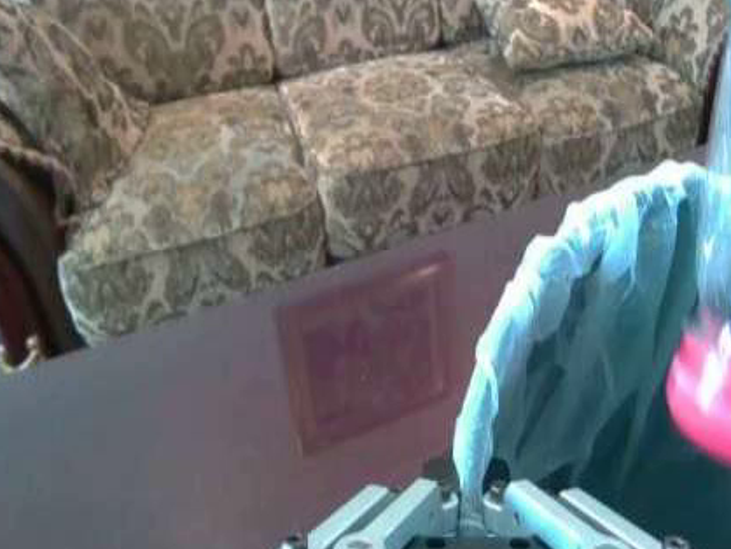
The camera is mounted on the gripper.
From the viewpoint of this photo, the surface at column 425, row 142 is 4.3 ft away.
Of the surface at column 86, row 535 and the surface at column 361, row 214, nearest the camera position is the surface at column 86, row 535.
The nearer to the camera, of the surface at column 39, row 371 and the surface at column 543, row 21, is the surface at column 39, row 371.
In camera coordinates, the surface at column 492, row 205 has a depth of 4.5 ft.
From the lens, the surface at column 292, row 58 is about 5.6 ft away.
